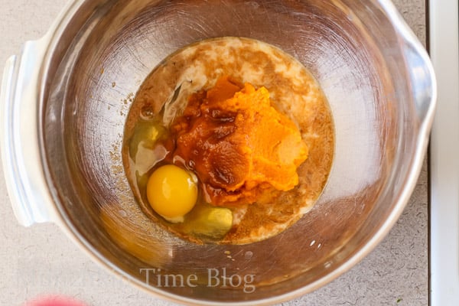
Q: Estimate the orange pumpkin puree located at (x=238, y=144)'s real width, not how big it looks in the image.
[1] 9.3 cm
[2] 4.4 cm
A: 1
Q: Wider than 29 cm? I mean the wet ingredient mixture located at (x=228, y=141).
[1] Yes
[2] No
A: 2
